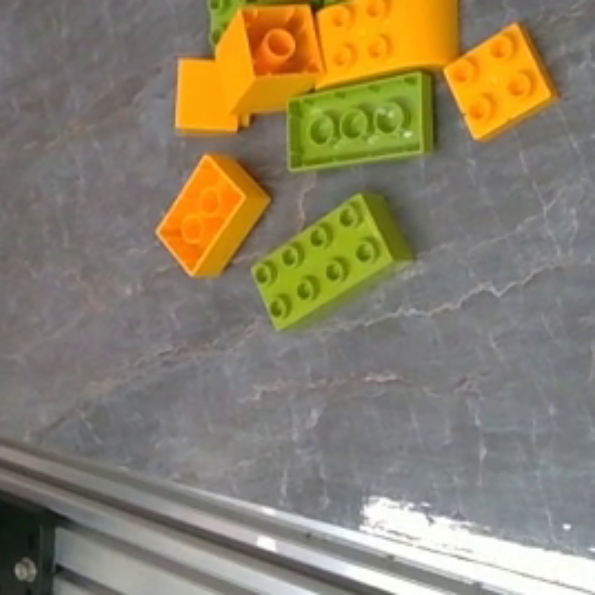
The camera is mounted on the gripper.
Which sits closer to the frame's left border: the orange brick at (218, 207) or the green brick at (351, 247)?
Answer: The orange brick
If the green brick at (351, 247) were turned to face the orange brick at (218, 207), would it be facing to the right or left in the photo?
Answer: Left
